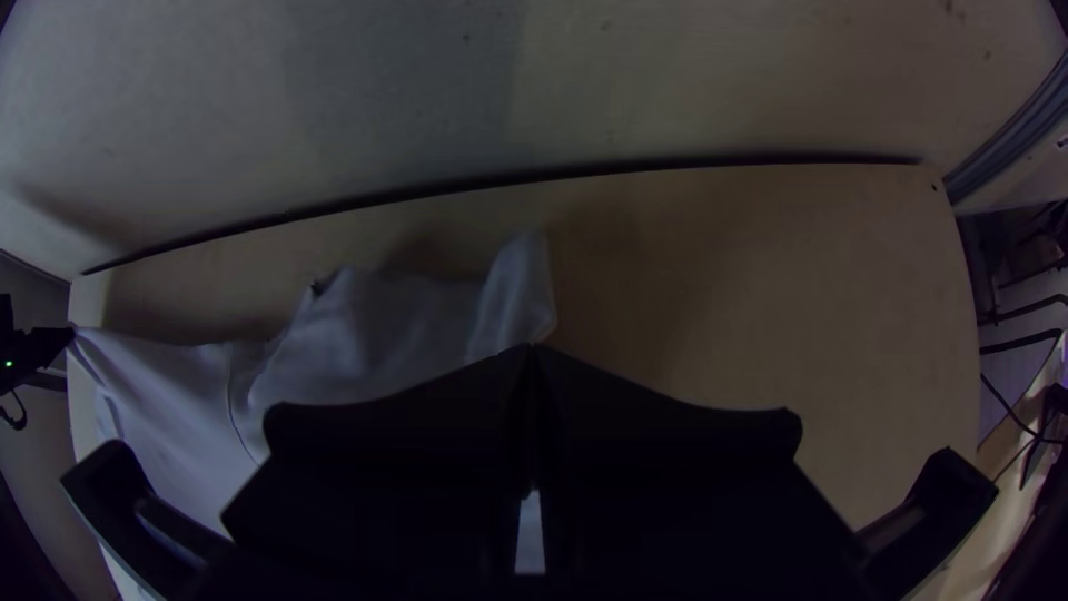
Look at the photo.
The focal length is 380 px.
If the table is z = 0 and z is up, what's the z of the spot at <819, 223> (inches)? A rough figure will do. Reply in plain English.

It's 0 in up.

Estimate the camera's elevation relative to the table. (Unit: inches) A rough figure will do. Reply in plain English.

It's 7 in up.

